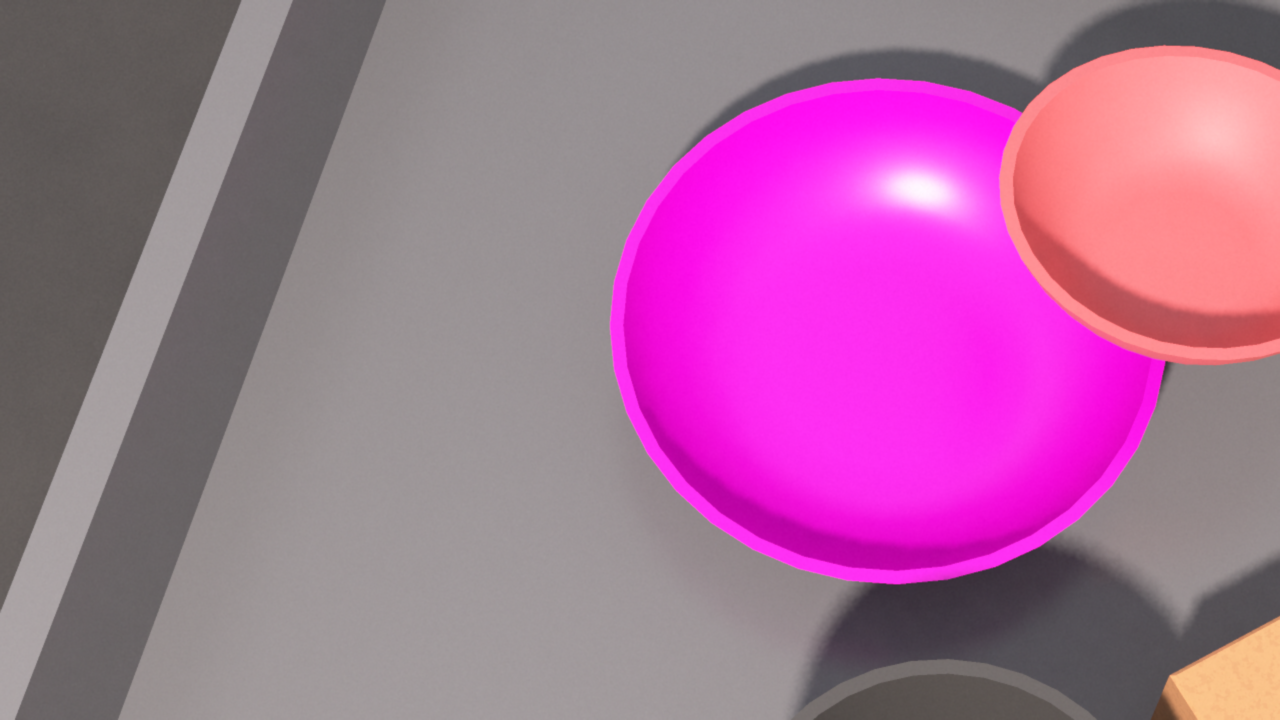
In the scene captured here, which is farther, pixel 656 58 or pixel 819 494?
pixel 656 58

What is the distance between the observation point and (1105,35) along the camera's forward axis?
76.1cm

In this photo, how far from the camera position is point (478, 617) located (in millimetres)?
703

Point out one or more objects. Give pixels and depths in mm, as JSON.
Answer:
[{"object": "bowl", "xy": [865, 342], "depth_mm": 724}]

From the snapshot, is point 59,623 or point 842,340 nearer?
point 59,623

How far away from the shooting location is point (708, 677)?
69.6 centimetres

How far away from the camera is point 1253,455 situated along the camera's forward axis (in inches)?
28.15

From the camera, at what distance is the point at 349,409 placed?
72.5 centimetres

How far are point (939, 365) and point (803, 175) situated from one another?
0.06 meters

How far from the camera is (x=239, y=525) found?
71.3 centimetres

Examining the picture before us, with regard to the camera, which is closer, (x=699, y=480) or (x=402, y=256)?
(x=699, y=480)

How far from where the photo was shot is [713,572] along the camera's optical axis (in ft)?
2.32

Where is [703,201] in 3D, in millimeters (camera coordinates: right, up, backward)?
(15, 37, -723)

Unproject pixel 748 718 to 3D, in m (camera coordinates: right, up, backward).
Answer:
(0.024, -0.080, -0.692)

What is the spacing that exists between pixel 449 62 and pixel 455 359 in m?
0.08

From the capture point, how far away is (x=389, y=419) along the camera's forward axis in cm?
72.3

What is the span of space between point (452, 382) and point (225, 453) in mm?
55

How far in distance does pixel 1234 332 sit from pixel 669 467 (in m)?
0.13
